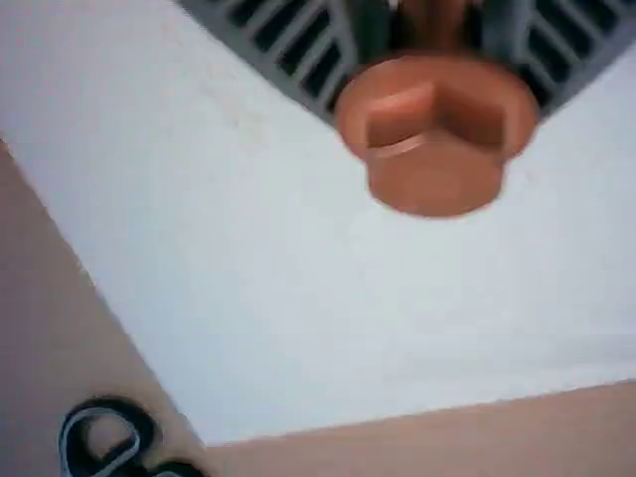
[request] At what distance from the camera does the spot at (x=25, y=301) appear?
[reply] 21.6 cm
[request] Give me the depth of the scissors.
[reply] 20.6 cm
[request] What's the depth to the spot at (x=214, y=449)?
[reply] 22.0 cm
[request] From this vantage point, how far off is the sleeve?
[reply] I don't see a sleeve.
